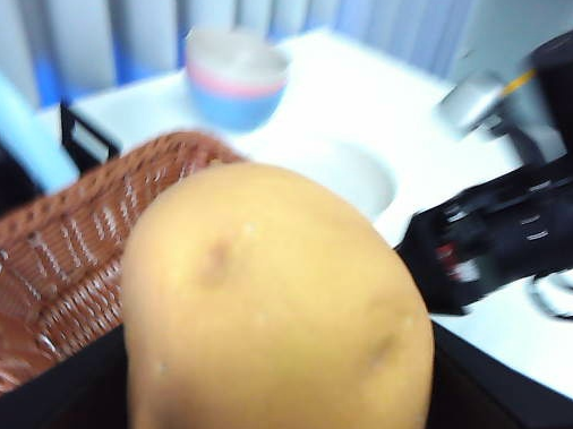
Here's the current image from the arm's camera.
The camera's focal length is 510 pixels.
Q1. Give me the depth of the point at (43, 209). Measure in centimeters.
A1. Its depth is about 35.1 cm.

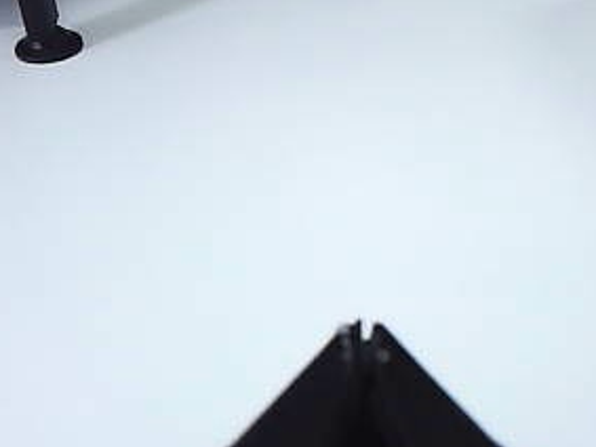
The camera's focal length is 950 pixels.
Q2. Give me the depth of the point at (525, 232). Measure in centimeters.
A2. Its depth is about 30.9 cm.

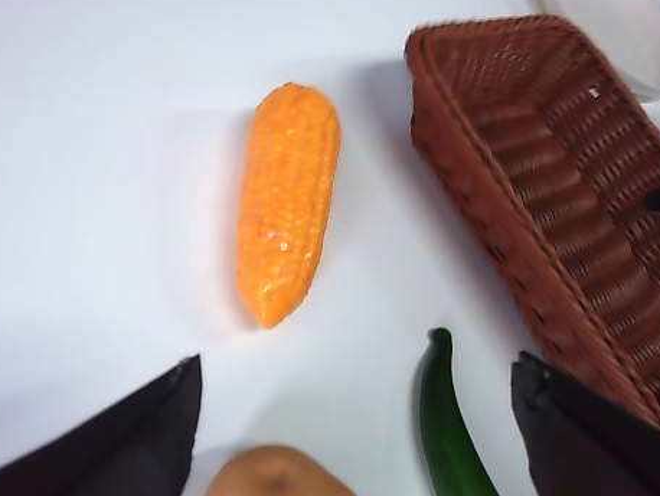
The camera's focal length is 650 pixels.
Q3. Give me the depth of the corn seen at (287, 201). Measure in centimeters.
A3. Its depth is about 30.6 cm.

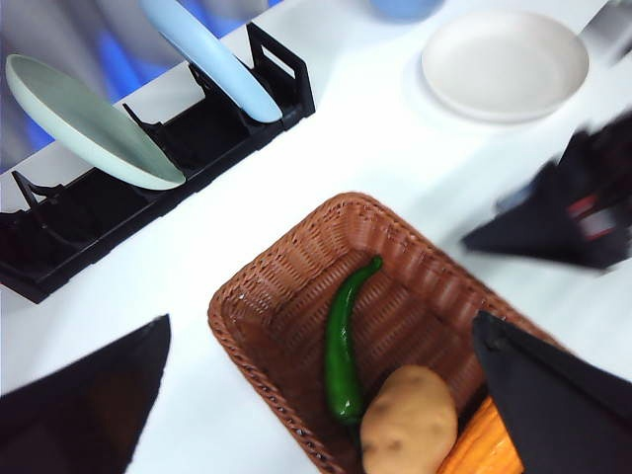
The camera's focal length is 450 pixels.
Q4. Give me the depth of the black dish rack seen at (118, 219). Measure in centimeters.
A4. Its depth is about 53.2 cm.

